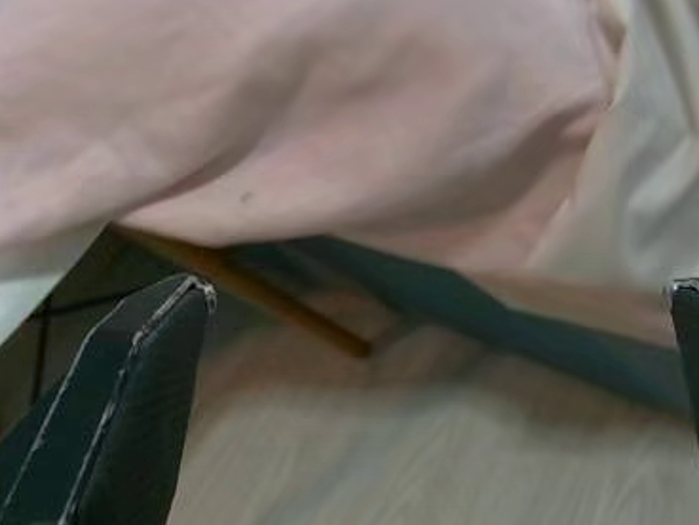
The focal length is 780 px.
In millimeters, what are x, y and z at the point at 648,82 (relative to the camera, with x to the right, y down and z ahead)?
(114, -68, 287)

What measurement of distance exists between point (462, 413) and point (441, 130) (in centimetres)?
51.7

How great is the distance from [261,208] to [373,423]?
48.3 centimetres

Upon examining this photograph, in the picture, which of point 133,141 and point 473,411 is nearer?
point 133,141

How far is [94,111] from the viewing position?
0.406 meters

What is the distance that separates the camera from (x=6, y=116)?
16.79 inches

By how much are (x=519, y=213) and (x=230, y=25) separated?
6.18 inches

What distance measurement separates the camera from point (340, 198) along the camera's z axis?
0.382 meters

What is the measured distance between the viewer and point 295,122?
369 mm

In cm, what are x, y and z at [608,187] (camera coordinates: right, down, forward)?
(10.4, -3.0, 30.6)

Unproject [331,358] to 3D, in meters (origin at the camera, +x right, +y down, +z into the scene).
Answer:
(-0.020, 0.108, 0.910)

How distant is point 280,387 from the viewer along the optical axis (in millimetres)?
926

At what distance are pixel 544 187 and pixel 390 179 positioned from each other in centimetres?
7.1

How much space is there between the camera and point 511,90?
0.310 metres

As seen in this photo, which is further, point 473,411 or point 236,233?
point 473,411

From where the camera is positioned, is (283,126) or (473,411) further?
(473,411)

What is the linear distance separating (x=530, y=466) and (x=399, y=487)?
0.135m

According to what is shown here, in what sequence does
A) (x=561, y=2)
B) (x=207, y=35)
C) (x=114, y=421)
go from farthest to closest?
1. (x=207, y=35)
2. (x=561, y=2)
3. (x=114, y=421)

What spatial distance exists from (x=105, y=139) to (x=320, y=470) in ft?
1.727

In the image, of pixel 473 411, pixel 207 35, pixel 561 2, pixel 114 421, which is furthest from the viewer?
pixel 473 411

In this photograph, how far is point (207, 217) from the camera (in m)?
0.421

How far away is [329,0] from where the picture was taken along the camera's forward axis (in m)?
0.325

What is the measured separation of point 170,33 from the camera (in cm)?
36.8
